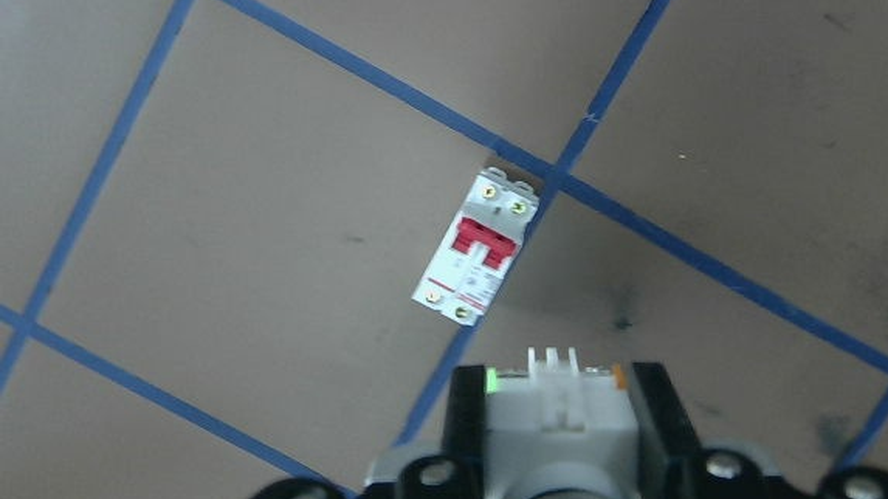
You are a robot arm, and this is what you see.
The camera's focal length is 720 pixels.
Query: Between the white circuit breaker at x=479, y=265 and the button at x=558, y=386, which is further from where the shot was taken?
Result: the white circuit breaker
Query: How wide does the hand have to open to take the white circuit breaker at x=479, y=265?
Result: about 0.036 m
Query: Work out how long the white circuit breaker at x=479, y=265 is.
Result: about 0.081 m
